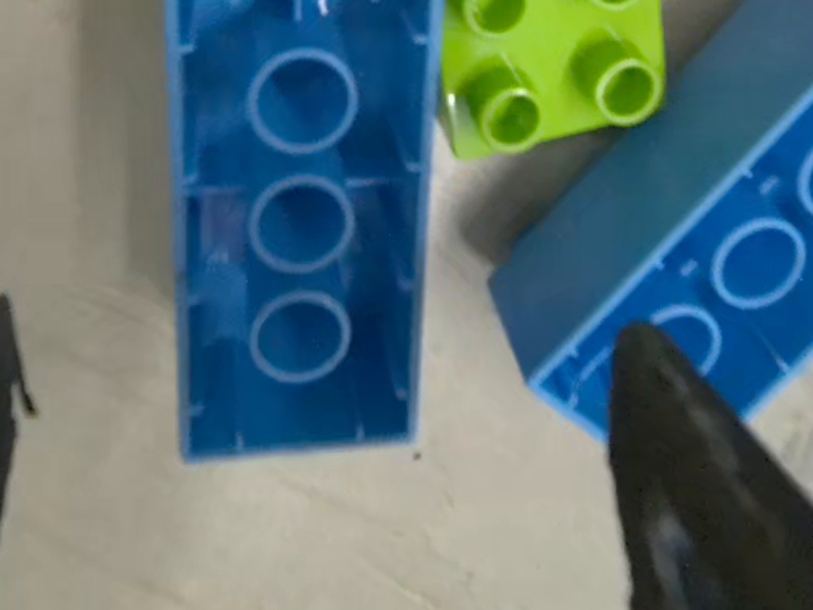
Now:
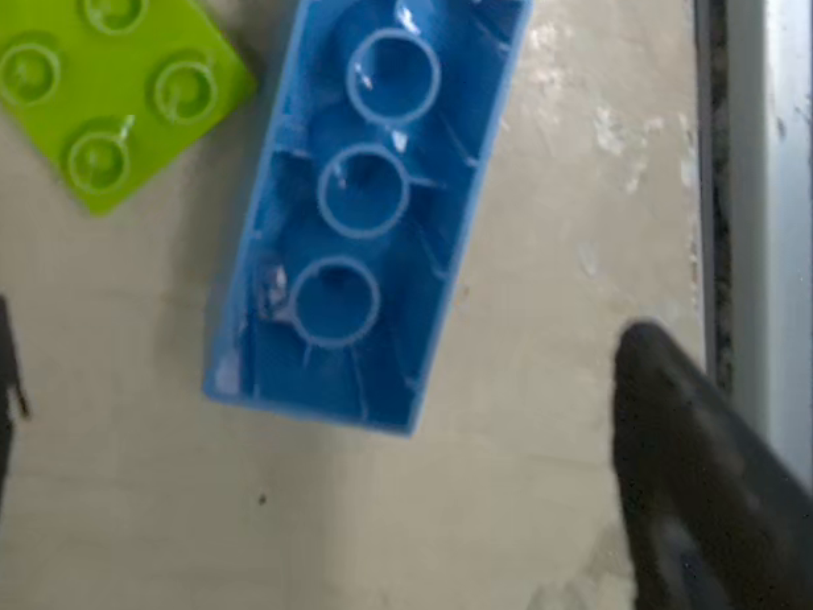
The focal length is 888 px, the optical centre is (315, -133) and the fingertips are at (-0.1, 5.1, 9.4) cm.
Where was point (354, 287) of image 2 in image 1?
[698, 340]
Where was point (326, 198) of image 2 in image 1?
[724, 255]
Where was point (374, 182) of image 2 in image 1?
[767, 257]
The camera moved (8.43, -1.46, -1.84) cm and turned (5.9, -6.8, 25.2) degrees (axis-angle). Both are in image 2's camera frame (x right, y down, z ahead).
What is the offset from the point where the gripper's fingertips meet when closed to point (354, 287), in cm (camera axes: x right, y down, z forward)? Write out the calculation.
Same point in image 1: (698, 340)
Lens distortion: small
Corrected for the turn = (698, 340) rotated by (-5.9, 6.8, -25.2) degrees = (1067, 237)
Disparity in x = 1067 − 354 = 713 px
Pixels from centre = 1067 − 315 = 752 px
Depth = (focal length × move right − pixels from centre × move ahead) / disparity = (888 × 8.43 − 752 × (-1.84)) / 713 = (7485.84 − (-1383.68)) / 713 = 8869.52 / 713 = 12.4 cm
Right of the camera ≈ 0.5 cm
Down from the camera ≈ 5.5 cm
From the fingertips = (right, down, depth) − fingertips = (0.5, 5.5, 12.4) − (-0.1, 5.1, 9.4) = (0.6, 0.4, 3.0) cm
Is that point where the fingertips would close? no
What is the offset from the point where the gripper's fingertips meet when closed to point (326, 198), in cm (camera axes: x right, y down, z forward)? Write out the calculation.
Same point in image 1: (724, 255)
Lens distortion: small
Corrected for the turn = (724, 255) rotated by (-5.9, 6.8, -25.2) degrees = (1046, 135)
Disparity in x = 1046 − 326 = 720 px
Pixels from centre = 1046 − 315 = 731 px
Depth = (focal length × move right − pixels from centre × move ahead) / disparity = (888 × 8.43 − 731 × (-1.84)) / 720 = (7485.84 − (-1345.04)) / 720 = 8830.88 / 720 = 12.3 cm
Right of the camera ≈ 0.1 cm
Down from the camera ≈ 4.3 cm
From the fingertips = (right, down, depth) − fingertips = (0.1, 4.3, 12.3) − (-0.1, 5.1, 9.4) = (0.2, -0.8, 2.9) cm
Is that point where the fingertips would close? no
